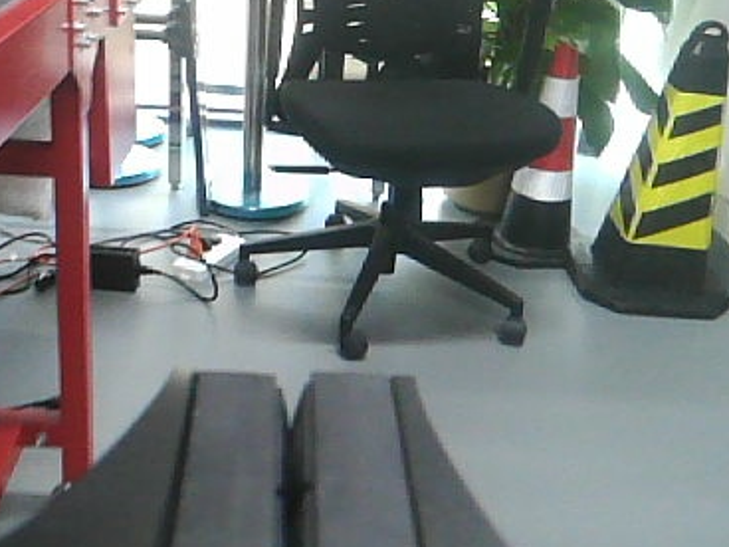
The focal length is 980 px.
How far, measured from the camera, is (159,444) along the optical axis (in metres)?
0.099

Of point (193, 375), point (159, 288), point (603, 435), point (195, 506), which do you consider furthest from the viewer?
point (159, 288)

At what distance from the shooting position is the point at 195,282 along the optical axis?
2.132m

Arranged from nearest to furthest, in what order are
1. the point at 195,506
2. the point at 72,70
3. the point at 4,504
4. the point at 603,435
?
the point at 195,506 → the point at 72,70 → the point at 4,504 → the point at 603,435

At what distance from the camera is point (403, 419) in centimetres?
10.8

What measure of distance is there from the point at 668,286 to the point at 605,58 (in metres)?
0.545

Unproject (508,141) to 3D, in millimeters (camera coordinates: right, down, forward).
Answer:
(259, -240, 1788)

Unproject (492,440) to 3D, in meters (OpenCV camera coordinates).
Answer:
(0.215, 0.283, 1.708)

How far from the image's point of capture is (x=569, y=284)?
2.305m

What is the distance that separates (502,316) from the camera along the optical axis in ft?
6.989

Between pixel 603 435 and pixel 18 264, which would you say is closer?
pixel 603 435

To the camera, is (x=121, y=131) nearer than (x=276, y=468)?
No

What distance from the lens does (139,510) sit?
8.7 cm

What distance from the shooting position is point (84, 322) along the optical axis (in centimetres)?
129.5

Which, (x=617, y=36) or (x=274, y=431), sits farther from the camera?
(x=617, y=36)

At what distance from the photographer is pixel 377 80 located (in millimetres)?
2165

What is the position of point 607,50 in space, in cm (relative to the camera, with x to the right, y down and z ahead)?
(52.8, -49.0, 217.9)

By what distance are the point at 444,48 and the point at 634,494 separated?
40.77 inches

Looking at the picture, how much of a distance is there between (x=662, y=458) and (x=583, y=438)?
0.420 ft

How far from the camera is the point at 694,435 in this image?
1.786m

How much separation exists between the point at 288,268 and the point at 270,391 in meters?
2.133

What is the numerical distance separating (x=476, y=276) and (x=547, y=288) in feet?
1.006

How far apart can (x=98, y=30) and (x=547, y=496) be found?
0.982 meters
